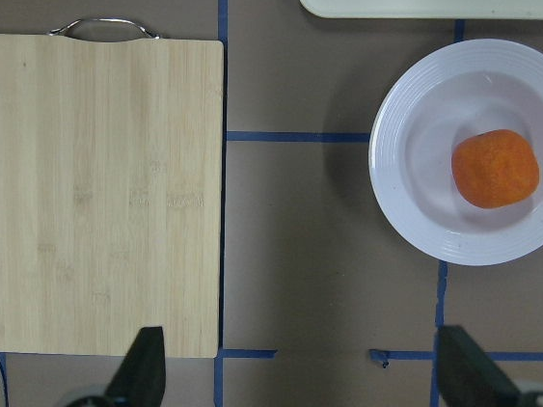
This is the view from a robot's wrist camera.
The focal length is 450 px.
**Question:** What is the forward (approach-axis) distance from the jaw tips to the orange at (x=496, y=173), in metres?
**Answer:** 0.241 metres

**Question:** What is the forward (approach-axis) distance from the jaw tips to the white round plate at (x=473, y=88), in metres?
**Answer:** 0.293 metres

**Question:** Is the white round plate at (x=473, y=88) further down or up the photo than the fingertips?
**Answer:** up

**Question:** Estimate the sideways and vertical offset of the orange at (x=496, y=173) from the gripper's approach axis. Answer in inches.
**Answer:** right: 7.7 inches, up: 1.4 inches

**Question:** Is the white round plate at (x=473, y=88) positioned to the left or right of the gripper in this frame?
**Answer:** right

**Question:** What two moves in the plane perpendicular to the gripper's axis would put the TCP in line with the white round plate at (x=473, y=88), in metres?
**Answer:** right: 0.196 metres, up: 0.115 metres

